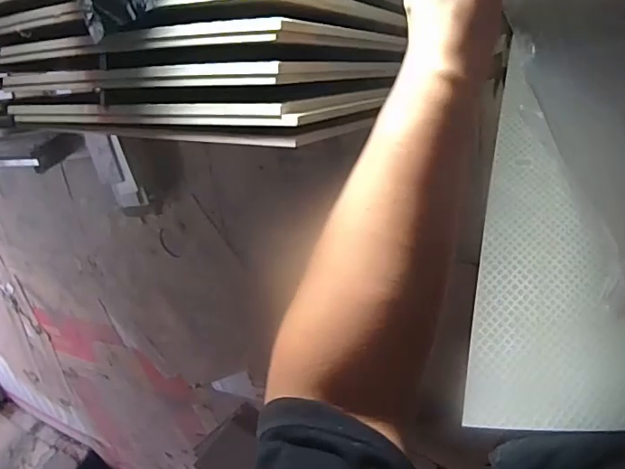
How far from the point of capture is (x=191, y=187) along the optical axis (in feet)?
5.292

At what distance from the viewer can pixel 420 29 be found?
1.045 ft

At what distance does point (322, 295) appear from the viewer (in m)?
0.303

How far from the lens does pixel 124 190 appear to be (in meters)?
1.586

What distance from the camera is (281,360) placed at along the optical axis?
0.324 meters

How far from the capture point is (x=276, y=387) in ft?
1.089

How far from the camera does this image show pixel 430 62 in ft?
1.000

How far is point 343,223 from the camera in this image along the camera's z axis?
314 mm

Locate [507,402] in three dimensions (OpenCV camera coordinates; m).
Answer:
(0.197, 0.188, 0.569)

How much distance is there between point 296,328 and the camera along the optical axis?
1.028 feet
